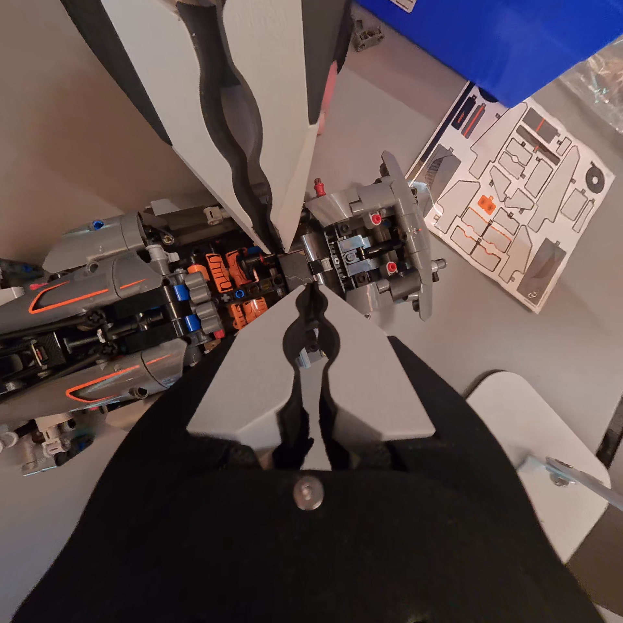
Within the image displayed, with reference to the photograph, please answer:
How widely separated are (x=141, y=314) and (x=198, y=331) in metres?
0.027

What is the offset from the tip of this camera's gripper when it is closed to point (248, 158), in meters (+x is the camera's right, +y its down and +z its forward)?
(-0.046, -0.095, 0.035)

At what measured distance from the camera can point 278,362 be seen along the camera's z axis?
3.26 inches

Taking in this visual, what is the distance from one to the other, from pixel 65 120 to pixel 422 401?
26.1cm

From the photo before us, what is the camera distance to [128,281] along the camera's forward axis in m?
0.120

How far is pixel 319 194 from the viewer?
17.0 cm

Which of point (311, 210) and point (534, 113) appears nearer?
point (311, 210)

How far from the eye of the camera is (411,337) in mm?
209

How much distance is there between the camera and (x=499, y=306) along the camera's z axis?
22.1 cm

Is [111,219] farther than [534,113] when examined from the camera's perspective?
No

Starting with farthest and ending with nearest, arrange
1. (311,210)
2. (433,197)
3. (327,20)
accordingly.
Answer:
1. (433,197)
2. (311,210)
3. (327,20)

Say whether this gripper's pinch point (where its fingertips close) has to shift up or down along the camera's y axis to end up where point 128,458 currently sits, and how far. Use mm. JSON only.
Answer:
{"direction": "down", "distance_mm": 48}

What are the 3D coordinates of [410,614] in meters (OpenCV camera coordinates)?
(0.014, 0.043, 0.037)

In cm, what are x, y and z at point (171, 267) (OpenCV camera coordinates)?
(-7.4, -2.3, 13.9)

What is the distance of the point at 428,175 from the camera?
0.683ft

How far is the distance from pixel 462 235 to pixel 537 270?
77 mm

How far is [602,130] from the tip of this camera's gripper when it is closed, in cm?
30.9

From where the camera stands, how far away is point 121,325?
123 mm

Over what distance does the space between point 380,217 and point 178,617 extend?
0.581ft

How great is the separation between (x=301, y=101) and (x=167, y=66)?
4.7cm

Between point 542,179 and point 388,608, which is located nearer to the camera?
point 388,608

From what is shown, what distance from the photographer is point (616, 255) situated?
0.779 ft

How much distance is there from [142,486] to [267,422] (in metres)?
0.028

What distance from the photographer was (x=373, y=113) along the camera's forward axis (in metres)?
0.203

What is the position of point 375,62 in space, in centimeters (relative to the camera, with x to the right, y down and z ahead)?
(4.9, -19.2, 20.2)

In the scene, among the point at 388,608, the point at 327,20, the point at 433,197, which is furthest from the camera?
the point at 433,197

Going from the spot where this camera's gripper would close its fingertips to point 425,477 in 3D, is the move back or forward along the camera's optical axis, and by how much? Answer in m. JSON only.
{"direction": "back", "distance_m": 0.097}
